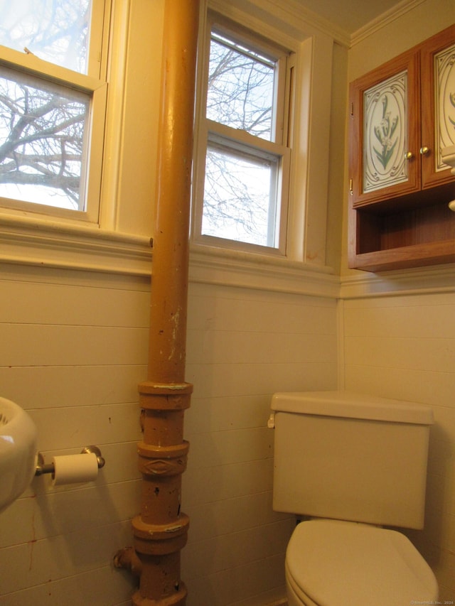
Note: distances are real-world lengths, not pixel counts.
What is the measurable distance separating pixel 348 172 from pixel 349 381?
0.89 meters

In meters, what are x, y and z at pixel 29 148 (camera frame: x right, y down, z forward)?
(-0.59, -0.47, 1.22)

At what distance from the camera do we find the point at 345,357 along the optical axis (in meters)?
1.75

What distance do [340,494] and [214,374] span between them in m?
0.56

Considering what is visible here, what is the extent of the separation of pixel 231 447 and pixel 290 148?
1243 mm

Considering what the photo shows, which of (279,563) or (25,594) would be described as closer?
(25,594)

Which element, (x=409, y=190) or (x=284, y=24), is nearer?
(x=409, y=190)

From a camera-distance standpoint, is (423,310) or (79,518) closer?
(79,518)

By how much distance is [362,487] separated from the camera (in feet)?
4.25

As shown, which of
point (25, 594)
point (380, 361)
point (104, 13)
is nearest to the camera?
point (25, 594)

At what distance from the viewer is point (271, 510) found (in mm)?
1520

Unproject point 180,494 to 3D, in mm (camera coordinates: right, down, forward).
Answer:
(-140, 566, 1203)

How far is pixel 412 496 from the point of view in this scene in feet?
4.16

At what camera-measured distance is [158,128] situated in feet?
4.37

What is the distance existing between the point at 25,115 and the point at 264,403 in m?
1.24

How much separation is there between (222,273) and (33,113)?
77 cm

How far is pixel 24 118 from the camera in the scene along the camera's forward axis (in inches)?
47.8

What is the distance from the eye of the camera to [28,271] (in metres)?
1.12

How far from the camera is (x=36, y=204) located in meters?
1.21

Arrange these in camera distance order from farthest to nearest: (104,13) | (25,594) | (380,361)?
(380,361) → (104,13) → (25,594)

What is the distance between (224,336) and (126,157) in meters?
0.68

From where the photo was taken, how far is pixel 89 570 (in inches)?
45.9

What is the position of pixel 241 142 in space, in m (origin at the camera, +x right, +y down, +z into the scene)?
(0.06, -0.64, 1.63)
